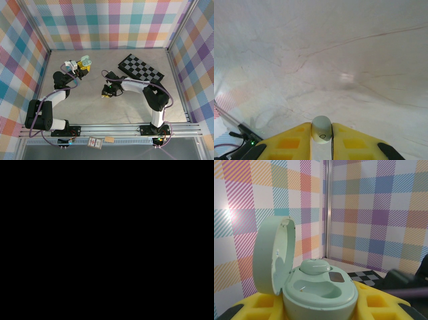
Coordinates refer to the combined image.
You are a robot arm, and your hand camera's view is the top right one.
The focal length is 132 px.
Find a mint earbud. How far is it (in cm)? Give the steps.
Pixel: (321, 129)
Edge pixels: (321, 115), (321, 143)
Apparent span = 143 - 115 = 28 px
Physical span ≈ 1.8 cm
Distance from the camera = focal length · physical span / apparent span = 132 · 1.8 / 28 = 8.5 cm
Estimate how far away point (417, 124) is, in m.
0.09
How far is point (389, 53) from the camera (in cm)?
8.3
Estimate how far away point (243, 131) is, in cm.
38.0
